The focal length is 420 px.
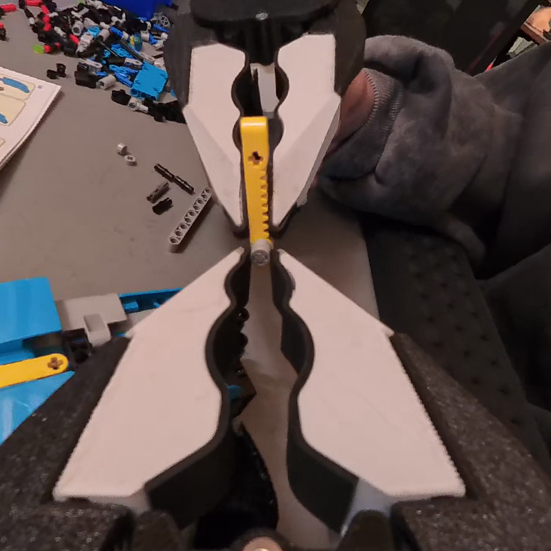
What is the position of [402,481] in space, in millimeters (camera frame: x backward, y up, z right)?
(-64, -32, 20)

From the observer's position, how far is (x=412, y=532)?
58 millimetres

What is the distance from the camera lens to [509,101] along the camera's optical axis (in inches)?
13.68

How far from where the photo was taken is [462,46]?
4.179 feet

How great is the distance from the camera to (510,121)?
0.332m

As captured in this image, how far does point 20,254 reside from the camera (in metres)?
0.221

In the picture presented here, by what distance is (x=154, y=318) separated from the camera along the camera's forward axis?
3.90 inches

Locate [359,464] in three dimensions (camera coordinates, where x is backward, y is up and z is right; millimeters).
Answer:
(-67, -31, 14)

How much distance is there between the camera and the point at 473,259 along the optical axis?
0.375 m

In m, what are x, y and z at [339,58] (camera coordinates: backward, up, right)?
(-0.180, 0.091, 0.027)

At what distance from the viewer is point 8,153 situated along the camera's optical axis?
25.4 centimetres

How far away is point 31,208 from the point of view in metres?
0.243

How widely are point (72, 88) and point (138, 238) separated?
0.551 ft

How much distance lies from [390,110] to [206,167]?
6.97 inches
